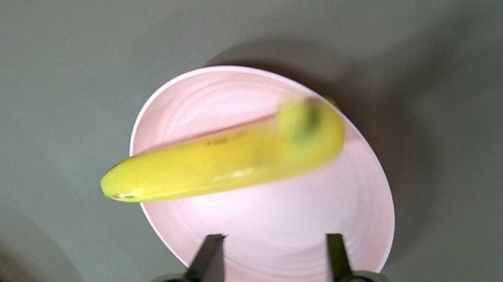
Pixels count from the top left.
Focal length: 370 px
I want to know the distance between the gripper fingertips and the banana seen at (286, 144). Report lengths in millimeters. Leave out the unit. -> 60
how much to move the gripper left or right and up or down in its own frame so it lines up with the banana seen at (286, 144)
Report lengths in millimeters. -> right: 5, up: 40
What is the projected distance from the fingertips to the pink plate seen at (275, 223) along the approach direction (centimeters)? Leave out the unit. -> 11.8
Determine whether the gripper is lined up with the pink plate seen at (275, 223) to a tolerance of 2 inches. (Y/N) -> Y.
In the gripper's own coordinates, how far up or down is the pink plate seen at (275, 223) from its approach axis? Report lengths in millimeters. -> down: 36
